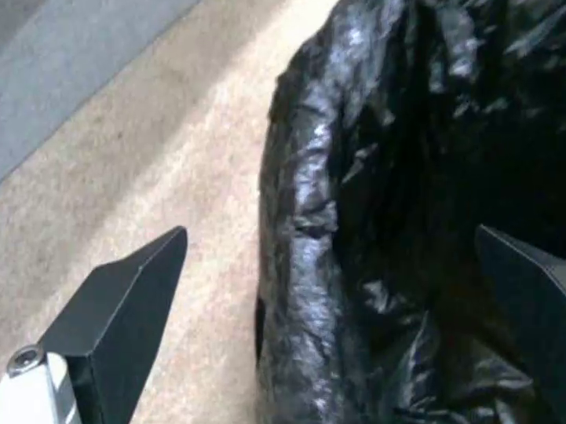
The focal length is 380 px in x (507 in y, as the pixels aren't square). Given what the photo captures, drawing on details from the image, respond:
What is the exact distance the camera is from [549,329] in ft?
0.284

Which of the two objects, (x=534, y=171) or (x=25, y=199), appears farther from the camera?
(x=25, y=199)

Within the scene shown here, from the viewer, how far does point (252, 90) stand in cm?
46.4

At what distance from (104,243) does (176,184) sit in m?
0.083

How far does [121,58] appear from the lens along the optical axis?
0.409m

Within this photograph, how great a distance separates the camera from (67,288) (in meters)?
0.364

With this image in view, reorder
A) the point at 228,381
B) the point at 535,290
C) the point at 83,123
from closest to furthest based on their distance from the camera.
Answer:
1. the point at 535,290
2. the point at 228,381
3. the point at 83,123

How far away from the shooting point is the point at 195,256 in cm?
38.5

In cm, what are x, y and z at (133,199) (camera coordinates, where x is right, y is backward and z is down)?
(-15.2, -39.7, -1.0)

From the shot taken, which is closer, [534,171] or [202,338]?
[534,171]

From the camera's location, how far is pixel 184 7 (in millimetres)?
441

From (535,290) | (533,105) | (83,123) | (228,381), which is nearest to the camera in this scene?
(535,290)

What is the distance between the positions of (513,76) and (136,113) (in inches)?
13.97

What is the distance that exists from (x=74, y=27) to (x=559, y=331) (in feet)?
1.251

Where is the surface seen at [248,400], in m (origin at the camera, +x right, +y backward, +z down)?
(-0.032, -0.347, 0.130)

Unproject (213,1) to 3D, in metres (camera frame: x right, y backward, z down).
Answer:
(-0.082, -0.468, -0.188)

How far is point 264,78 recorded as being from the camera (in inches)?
18.77

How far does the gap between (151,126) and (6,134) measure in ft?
0.418

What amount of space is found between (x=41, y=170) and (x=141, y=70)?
0.128 meters

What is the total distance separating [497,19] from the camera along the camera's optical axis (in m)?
0.200

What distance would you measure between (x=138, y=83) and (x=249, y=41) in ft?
0.455

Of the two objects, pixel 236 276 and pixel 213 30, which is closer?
pixel 236 276

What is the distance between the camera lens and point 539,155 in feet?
0.746
